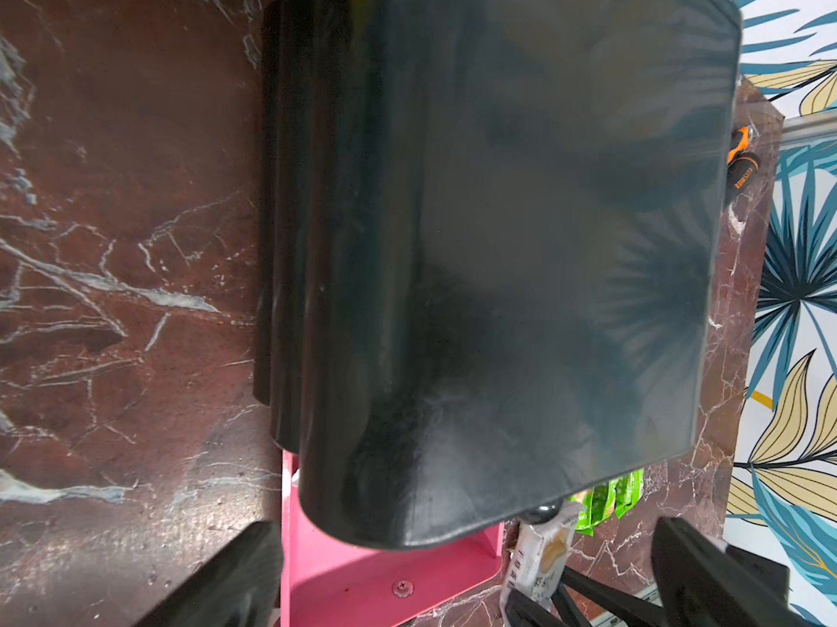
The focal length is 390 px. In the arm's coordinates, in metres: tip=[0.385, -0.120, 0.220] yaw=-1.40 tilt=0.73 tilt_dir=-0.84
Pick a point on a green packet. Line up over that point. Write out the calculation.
Green packet: at (613, 498)
Spot straight below the gripper: (426, 500)
Gap right in the image ≈ 0.331 m
Gap up in the image ≈ -0.182 m
Image right, in the arm's axes = (cos(yaw), sin(yaw)) = (cos(-1.40), sin(-1.40)) = (0.170, -0.985)
Image up, in the arm's axes = (-sin(yaw), cos(yaw)) = (0.985, 0.170)
Move = gap right · image right + gap up · image up = 0.331 · (0.170, -0.985) + (-0.182) · (0.985, 0.170) = (-0.123, -0.357) m
New position = tip + move = (0.385, -0.120) + (-0.123, -0.357) = (0.262, -0.477) m
Distance to move = √((-0.123)² + (-0.357)²) = 0.378 m
Already lined up (within 0.02 m)? 0.378 ≥ 0.02, so no
